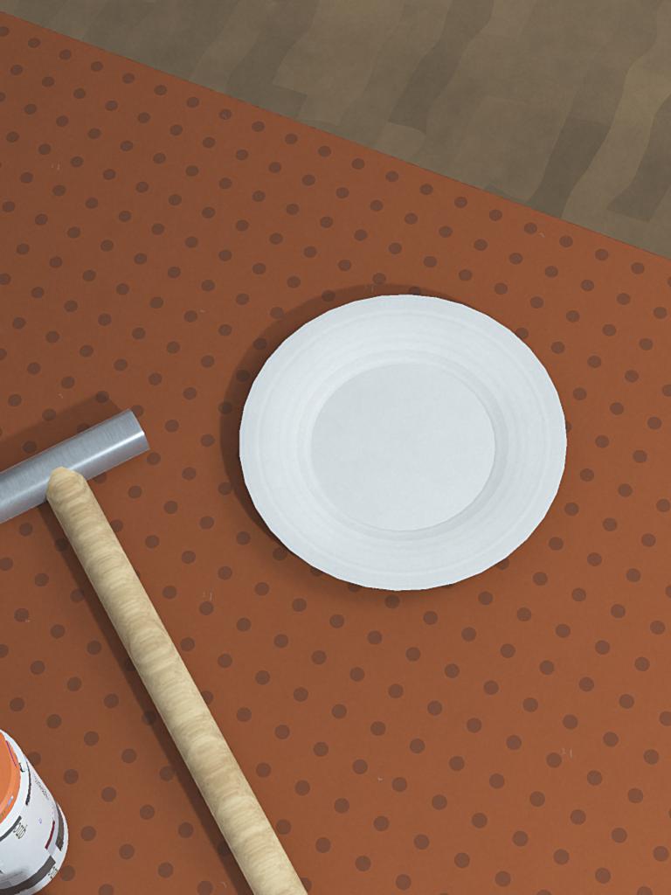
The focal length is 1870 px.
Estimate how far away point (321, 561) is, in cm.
107.7
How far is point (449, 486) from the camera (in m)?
1.105
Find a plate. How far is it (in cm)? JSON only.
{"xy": [403, 442], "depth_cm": 111.9}
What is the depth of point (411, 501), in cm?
110.2
